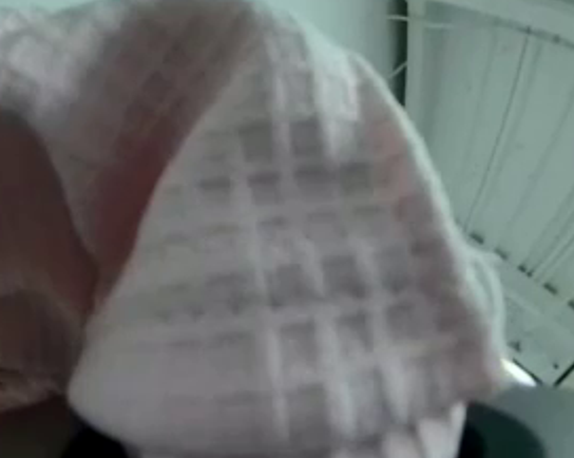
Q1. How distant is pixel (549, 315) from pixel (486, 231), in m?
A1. 0.978 meters

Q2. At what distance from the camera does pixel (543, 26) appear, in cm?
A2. 104.5 centimeters

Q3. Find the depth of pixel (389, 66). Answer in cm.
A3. 201.9 centimeters

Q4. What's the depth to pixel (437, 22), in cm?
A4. 163.2 centimeters

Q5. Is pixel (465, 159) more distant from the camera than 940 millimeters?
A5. Yes

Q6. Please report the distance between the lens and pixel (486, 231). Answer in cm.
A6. 267.4 centimeters

